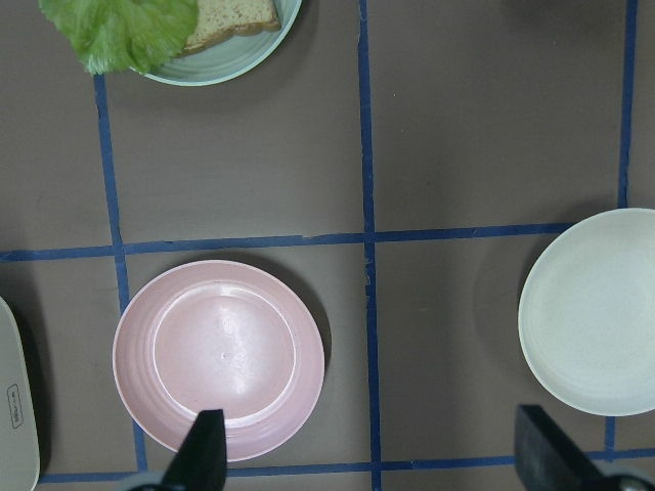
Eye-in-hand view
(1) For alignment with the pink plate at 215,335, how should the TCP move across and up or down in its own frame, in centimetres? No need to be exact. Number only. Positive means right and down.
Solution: -13, +7
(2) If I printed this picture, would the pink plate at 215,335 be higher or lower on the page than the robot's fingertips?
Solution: higher
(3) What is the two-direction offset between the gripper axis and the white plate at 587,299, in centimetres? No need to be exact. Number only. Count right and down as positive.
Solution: +24, +3
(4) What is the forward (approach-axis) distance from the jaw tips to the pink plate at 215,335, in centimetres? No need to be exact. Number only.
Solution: 31
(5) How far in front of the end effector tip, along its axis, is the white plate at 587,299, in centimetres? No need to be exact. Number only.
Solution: 30
